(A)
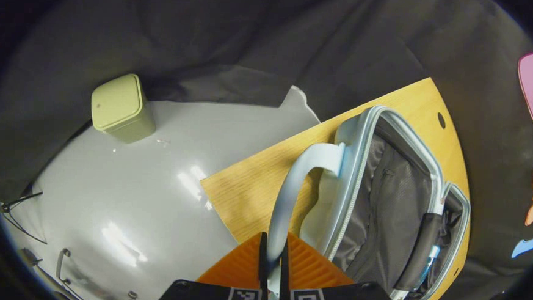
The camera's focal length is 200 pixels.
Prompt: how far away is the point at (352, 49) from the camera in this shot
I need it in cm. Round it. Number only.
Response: 60

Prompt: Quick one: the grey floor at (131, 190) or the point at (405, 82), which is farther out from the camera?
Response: grey floor at (131, 190)

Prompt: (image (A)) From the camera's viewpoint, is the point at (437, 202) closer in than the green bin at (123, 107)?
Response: Yep

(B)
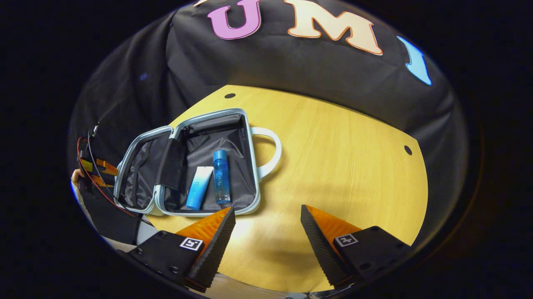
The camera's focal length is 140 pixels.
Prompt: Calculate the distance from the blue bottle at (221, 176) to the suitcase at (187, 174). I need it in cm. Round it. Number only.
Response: 11

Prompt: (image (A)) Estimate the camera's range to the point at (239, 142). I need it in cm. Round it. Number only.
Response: 81

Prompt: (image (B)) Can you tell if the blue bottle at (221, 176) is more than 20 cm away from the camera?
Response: Yep

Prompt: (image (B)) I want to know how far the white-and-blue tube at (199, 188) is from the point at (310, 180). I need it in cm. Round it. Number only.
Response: 26

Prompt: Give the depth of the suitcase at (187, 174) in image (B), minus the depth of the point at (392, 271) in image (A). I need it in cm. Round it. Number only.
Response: 15

